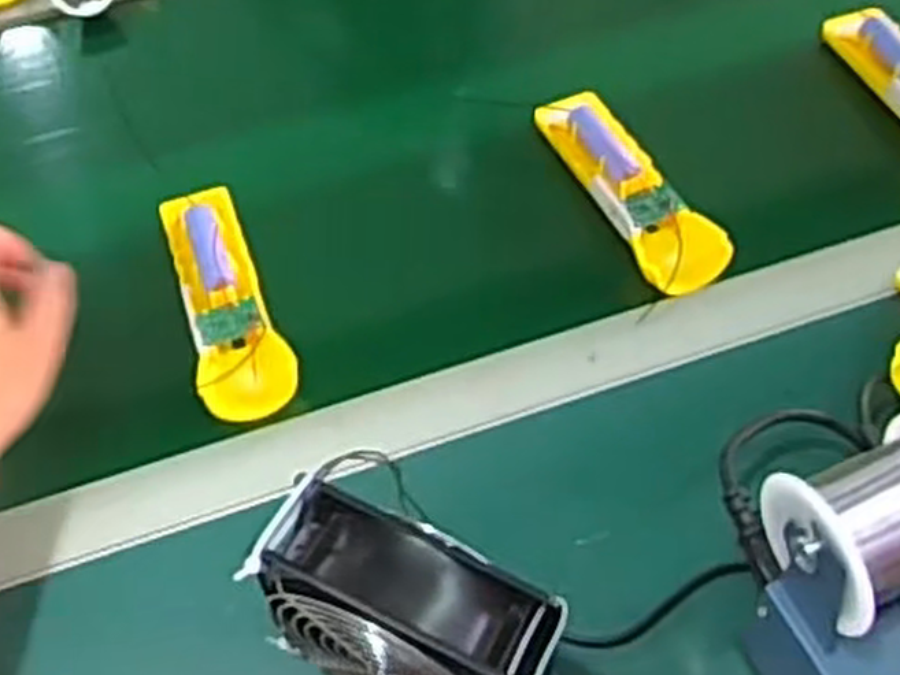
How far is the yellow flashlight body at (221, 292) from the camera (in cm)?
63.5
